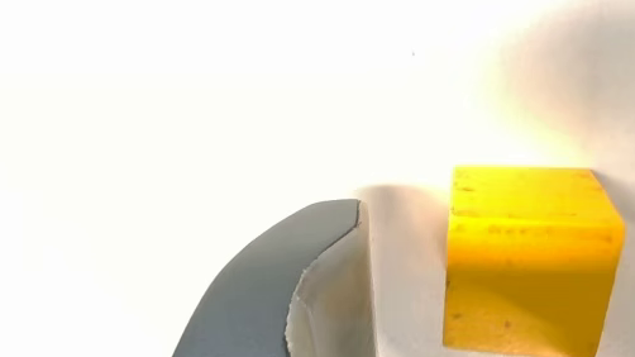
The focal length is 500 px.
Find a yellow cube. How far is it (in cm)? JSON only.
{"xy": [531, 261], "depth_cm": 12.0}
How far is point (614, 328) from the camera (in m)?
0.168
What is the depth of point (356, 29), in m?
0.140
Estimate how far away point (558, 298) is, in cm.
12.3
